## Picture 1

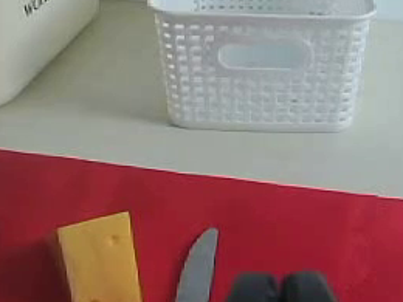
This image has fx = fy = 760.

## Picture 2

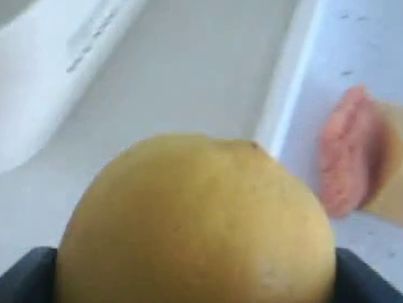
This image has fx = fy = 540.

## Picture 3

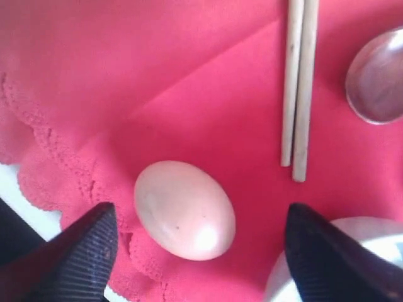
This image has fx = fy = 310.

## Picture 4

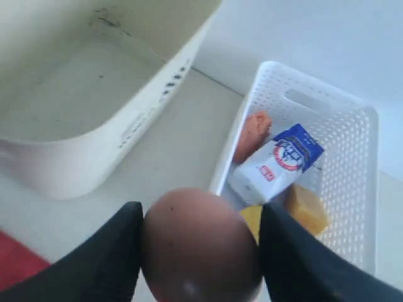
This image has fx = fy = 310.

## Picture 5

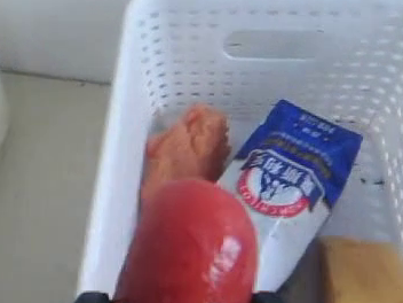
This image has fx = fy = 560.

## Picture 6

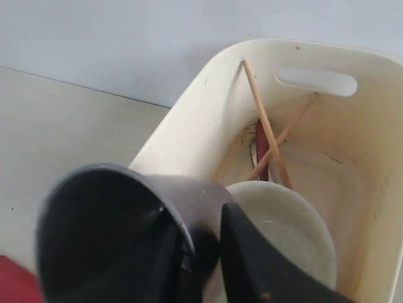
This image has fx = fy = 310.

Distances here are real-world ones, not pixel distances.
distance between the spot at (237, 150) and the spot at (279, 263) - 311 mm
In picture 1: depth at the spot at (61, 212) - 439 mm
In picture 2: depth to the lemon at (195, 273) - 89 mm
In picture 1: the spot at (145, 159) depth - 493 mm
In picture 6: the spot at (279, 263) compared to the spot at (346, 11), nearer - The spot at (279, 263)
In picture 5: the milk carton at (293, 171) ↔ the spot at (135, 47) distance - 91 mm
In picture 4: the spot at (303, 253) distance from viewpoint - 81 mm
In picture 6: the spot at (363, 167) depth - 333 mm
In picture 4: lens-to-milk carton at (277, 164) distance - 327 mm
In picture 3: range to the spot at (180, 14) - 154 mm
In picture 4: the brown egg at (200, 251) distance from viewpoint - 92 mm
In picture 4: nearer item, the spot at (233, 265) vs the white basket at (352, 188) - The spot at (233, 265)
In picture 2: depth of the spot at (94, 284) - 94 mm
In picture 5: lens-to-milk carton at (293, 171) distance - 252 mm
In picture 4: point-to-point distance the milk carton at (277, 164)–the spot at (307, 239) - 242 mm
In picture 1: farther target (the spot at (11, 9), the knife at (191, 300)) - The spot at (11, 9)
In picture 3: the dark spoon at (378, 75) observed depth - 148 mm
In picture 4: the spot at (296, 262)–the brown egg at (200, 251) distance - 27 mm
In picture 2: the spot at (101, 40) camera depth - 254 mm
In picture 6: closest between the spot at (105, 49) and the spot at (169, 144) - The spot at (169, 144)
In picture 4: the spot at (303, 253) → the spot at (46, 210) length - 277 mm
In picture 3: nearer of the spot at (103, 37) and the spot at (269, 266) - The spot at (103, 37)
